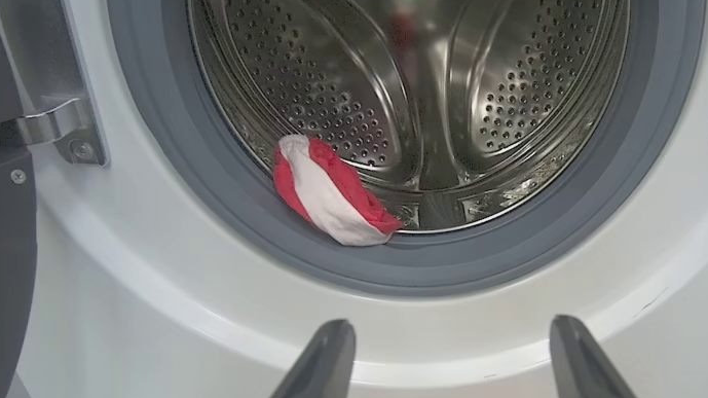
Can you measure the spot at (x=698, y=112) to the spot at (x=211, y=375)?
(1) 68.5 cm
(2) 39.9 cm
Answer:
2
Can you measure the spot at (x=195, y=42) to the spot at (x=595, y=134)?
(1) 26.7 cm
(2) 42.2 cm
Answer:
1
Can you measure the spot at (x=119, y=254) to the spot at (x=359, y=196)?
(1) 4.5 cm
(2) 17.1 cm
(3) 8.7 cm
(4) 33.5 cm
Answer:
2
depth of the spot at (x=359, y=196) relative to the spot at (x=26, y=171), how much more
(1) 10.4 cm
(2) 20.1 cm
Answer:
1
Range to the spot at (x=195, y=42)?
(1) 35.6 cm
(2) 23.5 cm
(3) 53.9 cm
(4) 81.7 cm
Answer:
1
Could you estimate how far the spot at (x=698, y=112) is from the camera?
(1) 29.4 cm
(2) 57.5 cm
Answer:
1
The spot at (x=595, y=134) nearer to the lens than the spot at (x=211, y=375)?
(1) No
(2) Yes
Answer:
2
